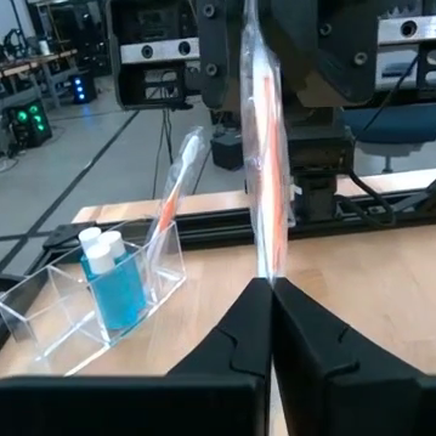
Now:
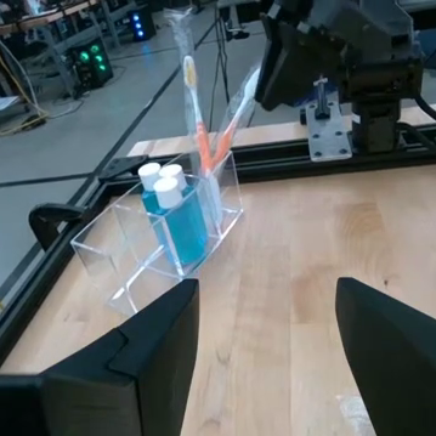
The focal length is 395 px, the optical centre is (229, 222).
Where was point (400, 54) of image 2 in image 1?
[334, 133]
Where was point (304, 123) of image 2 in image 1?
[247, 192]
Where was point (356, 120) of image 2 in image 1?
[298, 192]
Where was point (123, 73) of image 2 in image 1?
[62, 134]
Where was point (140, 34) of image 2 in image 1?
[81, 97]
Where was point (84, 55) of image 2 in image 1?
[22, 115]
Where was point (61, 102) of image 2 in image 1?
out of view
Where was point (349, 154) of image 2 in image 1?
[293, 223]
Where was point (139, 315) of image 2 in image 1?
on the gripper
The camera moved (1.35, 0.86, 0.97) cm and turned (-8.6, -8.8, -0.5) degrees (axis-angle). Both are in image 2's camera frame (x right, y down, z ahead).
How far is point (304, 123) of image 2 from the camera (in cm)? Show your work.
In image 1: (247, 192)
Lens distortion: small
Without the rotation = (247, 192) rotated by (8.6, 8.8, 0.5) degrees = (311, 130)
Shift in x = 311 − 304 = 7 px, too small to triangulate
Depth by eye ≈ 59.8 cm
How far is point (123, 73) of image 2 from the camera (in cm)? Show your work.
In image 1: (62, 134)
Lens distortion: small
Without the rotation = (62, 134) rotated by (8.6, 8.8, 0.5) degrees = (125, 74)
Shift in x = 125 − 123 = 2 px, too small to triangulate
Depth by eye ≈ 465.7 cm
